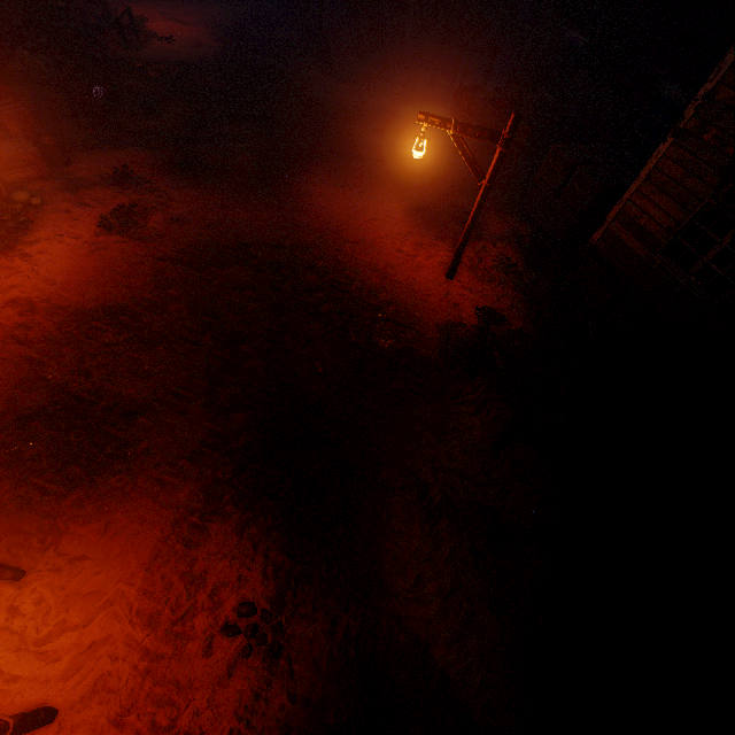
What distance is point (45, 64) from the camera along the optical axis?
1117 cm

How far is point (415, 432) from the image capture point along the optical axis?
20.1 ft

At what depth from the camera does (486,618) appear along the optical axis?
15.5 feet

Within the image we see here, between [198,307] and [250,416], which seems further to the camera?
[198,307]

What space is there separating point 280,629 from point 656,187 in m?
9.38

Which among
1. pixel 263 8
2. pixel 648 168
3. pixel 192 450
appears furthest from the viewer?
pixel 263 8

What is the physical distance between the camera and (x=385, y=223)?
9.56 m

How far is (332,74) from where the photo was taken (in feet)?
50.2

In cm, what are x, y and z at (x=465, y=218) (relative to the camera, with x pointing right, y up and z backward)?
(275, 416, -1028)

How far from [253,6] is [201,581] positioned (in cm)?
2649

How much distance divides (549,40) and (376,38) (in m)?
7.88

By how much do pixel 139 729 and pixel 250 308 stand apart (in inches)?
233

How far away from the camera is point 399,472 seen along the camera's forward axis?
570 cm

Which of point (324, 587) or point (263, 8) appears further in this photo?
point (263, 8)

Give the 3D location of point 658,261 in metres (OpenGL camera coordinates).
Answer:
(5.45, 1.99, -6.88)

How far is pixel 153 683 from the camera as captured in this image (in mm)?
3914

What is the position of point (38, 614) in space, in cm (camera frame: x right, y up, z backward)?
(-367, -276, -410)

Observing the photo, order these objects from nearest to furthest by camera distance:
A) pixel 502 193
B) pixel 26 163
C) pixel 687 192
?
pixel 687 192 → pixel 26 163 → pixel 502 193

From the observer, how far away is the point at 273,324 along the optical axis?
23.1 feet

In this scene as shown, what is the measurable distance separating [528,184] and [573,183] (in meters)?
3.03

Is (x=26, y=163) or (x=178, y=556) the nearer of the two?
(x=178, y=556)

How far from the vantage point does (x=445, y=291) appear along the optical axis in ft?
27.3

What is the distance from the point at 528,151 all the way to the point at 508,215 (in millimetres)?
2557
